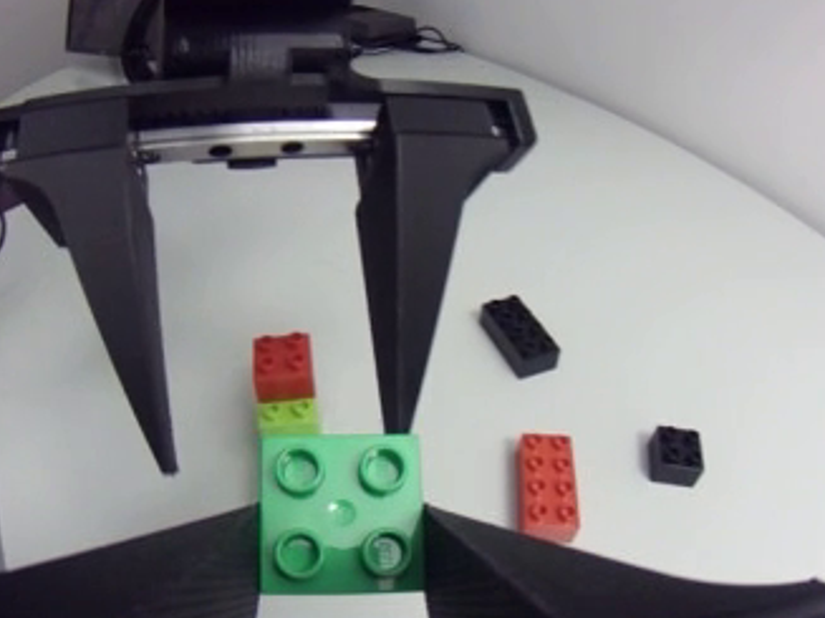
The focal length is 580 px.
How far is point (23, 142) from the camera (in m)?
0.12
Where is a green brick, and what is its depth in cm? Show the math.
Pixel: (341, 483)
Endpoints: (341, 437), (341, 594)
Apparent size = 594 − 437 = 157 px
True size ≈ 3.1 cm
Depth = focal length × true size / apparent size = 580 × 3.1 / 157 = 11.5 cm
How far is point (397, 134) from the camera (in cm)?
13.2
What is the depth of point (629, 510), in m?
0.30
